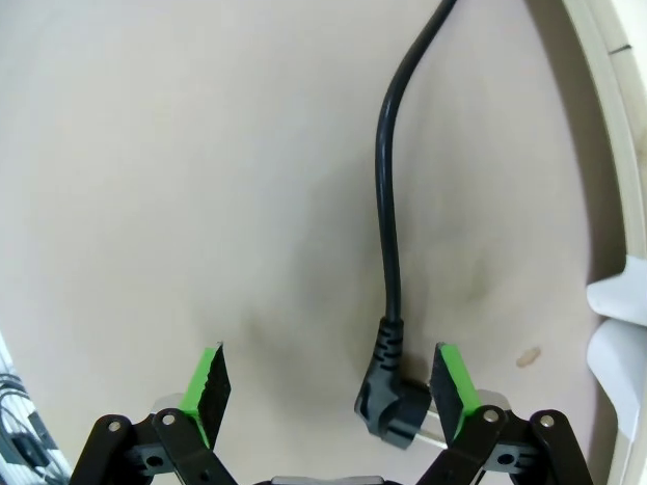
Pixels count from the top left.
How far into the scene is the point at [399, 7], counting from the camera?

158 mm

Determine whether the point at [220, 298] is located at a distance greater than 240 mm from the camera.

No

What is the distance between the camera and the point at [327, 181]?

175 mm

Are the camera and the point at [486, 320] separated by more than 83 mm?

Yes

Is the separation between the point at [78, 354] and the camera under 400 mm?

Yes

